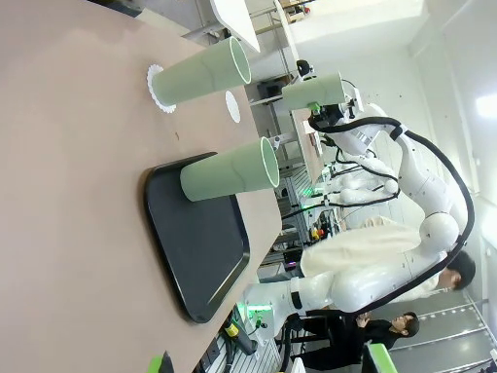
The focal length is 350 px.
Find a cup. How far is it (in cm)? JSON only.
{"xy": [247, 167], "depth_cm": 54.9}
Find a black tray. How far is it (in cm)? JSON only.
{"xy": [199, 236], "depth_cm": 63.0}
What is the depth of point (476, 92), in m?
3.059
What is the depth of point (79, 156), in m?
0.374
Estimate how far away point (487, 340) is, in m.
3.474
